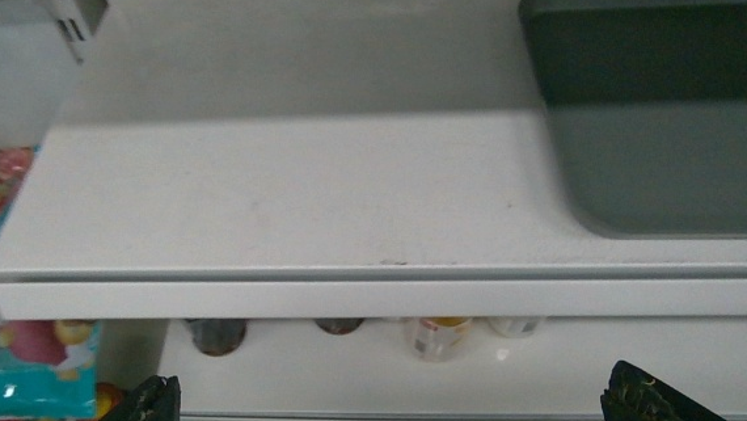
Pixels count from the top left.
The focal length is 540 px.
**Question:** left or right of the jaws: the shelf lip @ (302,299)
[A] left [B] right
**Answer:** A

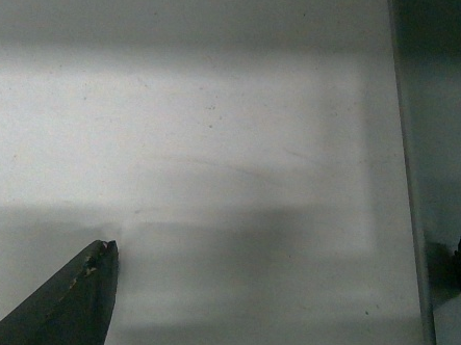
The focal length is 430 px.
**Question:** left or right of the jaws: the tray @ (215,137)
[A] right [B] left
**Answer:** B

